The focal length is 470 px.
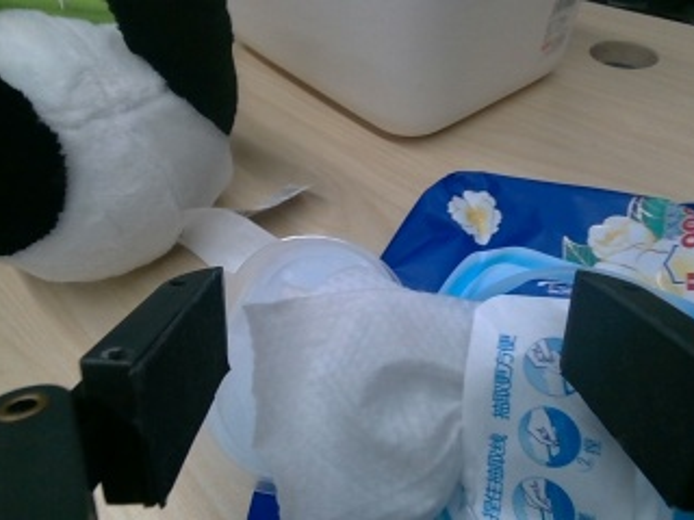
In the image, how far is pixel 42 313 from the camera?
8.90 inches

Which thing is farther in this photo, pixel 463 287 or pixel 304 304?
pixel 463 287

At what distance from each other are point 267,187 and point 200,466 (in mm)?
160

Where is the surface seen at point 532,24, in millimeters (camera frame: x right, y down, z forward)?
(114, -145, 287)

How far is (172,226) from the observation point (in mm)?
218

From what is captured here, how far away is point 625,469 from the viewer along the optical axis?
0.109 meters

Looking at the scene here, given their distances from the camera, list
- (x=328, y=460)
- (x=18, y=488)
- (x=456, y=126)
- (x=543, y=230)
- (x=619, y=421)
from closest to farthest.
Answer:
(x=18, y=488) < (x=619, y=421) < (x=328, y=460) < (x=543, y=230) < (x=456, y=126)

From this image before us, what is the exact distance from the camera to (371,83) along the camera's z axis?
0.922 ft

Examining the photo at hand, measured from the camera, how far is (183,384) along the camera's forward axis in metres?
0.077

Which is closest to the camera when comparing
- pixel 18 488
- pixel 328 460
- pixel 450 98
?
pixel 18 488

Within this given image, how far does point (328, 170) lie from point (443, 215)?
0.393ft

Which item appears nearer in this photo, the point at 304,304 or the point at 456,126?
the point at 304,304

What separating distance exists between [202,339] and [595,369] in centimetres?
7.2

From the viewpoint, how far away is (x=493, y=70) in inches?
11.29

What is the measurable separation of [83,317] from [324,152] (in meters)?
0.164

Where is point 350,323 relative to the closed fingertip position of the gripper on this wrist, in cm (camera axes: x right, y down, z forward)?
(-0.8, 1.1, 1.7)

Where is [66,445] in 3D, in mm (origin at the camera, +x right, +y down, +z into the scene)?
(-32, 21, 54)

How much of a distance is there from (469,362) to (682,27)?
16.85 inches

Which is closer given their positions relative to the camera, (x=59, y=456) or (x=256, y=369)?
(x=59, y=456)

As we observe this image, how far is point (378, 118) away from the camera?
29.4 centimetres

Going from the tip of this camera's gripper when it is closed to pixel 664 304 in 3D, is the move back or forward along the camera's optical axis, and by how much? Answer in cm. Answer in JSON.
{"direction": "back", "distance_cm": 3.4}

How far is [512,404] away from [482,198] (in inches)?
3.48

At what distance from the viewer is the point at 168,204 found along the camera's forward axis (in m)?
0.211

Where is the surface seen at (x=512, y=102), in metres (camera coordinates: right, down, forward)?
(0.115, -0.109, 0.325)

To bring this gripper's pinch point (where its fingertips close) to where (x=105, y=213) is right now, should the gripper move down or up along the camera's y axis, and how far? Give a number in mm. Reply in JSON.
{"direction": "up", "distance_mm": 26}

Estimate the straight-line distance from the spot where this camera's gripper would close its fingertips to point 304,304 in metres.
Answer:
0.031

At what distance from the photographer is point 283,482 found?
119 mm
